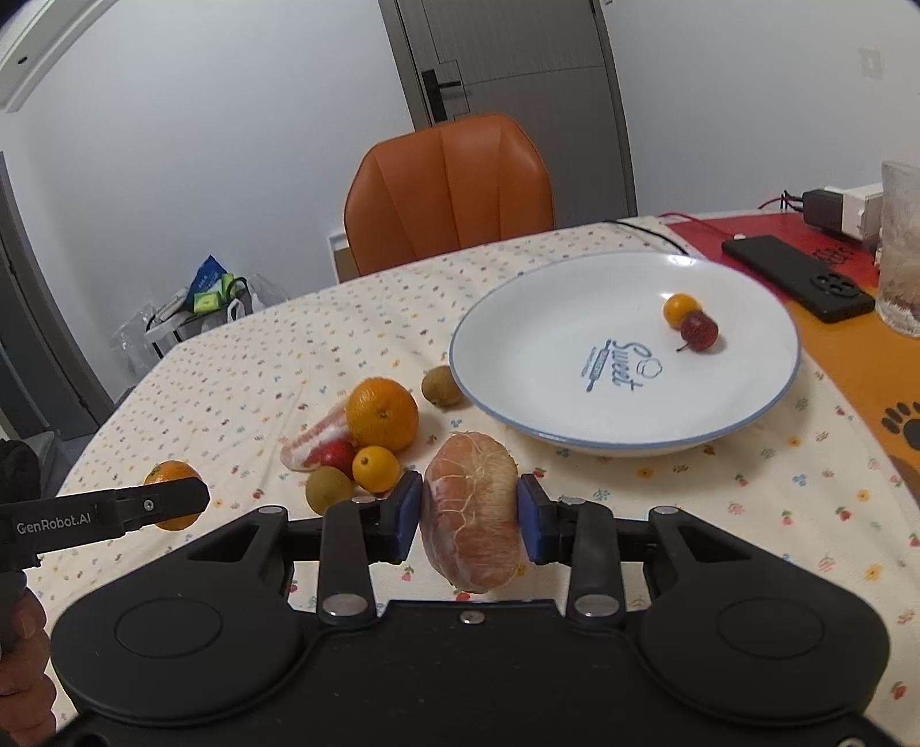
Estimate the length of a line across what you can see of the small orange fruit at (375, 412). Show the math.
Real span ≈ 4.3 cm
Edges: (345, 407), (418, 420)
Apparent span = √((418 - 345)² + (420 - 407)²) = 74 px
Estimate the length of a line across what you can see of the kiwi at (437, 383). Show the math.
Real span ≈ 2.6 cm
Edges: (430, 370), (449, 407)
Apparent span = √((449 - 430)² + (407 - 370)²) = 42 px
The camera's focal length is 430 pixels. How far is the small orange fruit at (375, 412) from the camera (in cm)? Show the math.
Distance from the camera = focal length · real span / apparent span = 430 · 4.3 / 74 = 25.0 cm
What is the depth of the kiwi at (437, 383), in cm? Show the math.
Distance from the camera = focal length · real span / apparent span = 430 · 2.6 / 42 = 26.6 cm
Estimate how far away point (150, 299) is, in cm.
192.8
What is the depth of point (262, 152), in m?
1.583
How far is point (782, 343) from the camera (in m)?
0.191
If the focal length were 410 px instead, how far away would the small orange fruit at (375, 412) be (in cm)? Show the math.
Distance from the camera = focal length · real span / apparent span = 410 · 4.3 / 74 = 23.8 cm
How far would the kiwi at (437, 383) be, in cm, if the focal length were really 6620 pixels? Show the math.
Distance from the camera = focal length · real span / apparent span = 6620 · 2.6 / 42 = 409.8 cm
